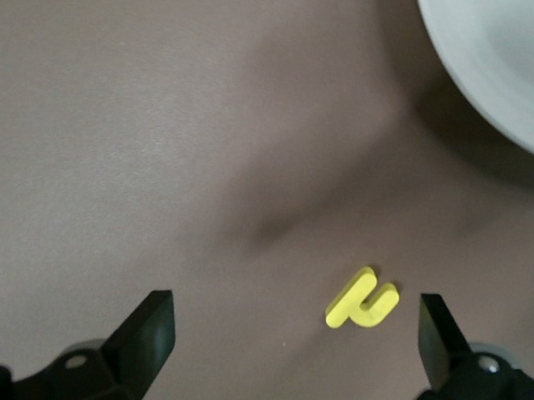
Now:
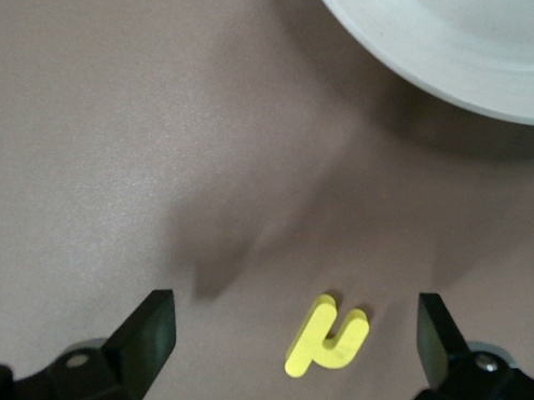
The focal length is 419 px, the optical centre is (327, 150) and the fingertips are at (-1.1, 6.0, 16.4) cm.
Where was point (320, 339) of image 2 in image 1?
[359, 301]
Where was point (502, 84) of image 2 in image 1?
out of view
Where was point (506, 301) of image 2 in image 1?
[507, 301]
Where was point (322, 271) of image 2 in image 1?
[366, 247]
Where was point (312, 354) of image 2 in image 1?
[349, 312]
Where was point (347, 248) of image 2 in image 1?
[393, 233]
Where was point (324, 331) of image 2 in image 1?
[363, 295]
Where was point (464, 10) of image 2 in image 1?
[529, 64]
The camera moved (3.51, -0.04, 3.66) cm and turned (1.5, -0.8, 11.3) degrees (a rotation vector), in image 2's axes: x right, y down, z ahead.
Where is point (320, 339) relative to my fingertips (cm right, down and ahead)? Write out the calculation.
In image 1: (359, 301)
Lens distortion: small
Without the rotation = (359, 301) rotated by (-1.5, 0.8, -11.3) degrees = (396, 304)
Parallax in x = 396 - 320 = 76 px
Pixels from centre = 396 - 327 = 69 px
Depth = (focal length * move right - pixels from centre * move ahead) / parallax = (419 * 3.51 - 69 * 3.66) / 76 = (1470.69 - 252.54) / 76 = 1218.15 / 76 = 16.0 cm
Right of the camera = (x - centre x) * depth / focal length = (320 - 327) * 16.0 / 419 = -0.3 cm
Down from the camera = (y - centre y) * depth / focal length = (339 - 150) * 16.0 / 419 = 7.2 cm
From the fingertips = (right, down, depth) - fingertips = (-0.3, 7.2, 16.0) - (-1.1, 6.0, 16.4) = (0.8, 1.2, -0.4) cm
Between the fingers? maybe
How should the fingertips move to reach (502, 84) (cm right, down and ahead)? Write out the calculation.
In image 1: out of view, so can't triangulate
Depth by eye ≈ 14.4 cm
Right of the camera = (x - centre x) * depth / focal length = (502 - 327) * 14.4 / 419 = 6.0 cm
Down from the camera = (y - centre y) * depth / focal length = (84 - 150) * 14.4 / 419 = -2.3 cm
From the fingertips = (right, down, depth) - fingertips = (6.0, -2.3, 14.4) - (-1.1, 6.0, 16.4) = (7.1, -8.3, -2.0) cm
Between the fingers? no
